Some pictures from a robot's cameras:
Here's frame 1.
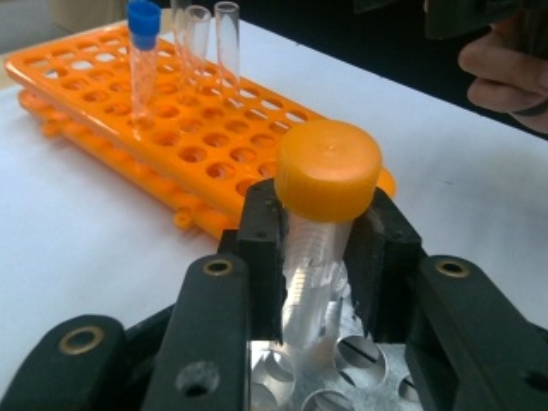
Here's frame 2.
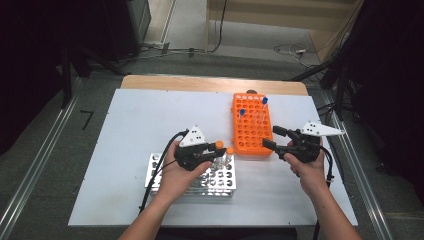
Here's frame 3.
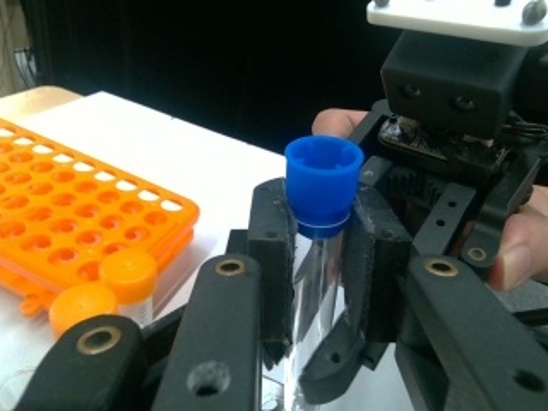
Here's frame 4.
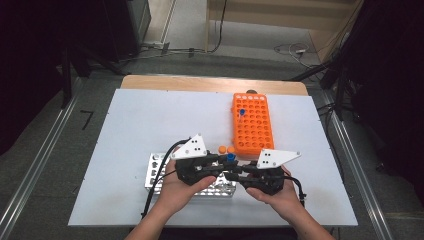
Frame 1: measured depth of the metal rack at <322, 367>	12 cm
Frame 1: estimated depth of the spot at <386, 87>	44 cm
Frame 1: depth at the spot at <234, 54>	26 cm
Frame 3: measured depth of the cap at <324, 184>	8 cm
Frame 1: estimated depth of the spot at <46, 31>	185 cm
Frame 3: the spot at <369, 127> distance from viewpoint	16 cm
